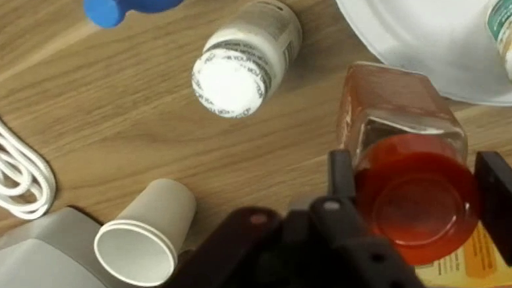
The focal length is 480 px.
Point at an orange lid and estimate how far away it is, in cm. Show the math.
Location: (418, 186)
Opposite edges: (380, 141), (454, 250)
Apparent size = √((454 − 380)² + (250 − 141)²) = 132 px
Real size ≈ 4.3 cm
Depth = focal length × real size ÷ apparent size = 480 × 4.3 ÷ 132 = 15.6 cm
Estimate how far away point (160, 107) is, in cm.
36.8
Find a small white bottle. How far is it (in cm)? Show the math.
Location: (250, 51)
Opposite edges: (219, 29), (277, 87)
Apparent size = √((277 − 219)² + (87 − 29)²) = 82 px
Real size ≈ 4.3 cm
Depth = focal length × real size ÷ apparent size = 480 × 4.3 ÷ 82 = 25.2 cm
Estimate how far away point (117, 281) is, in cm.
41.6
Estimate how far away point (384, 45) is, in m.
0.305
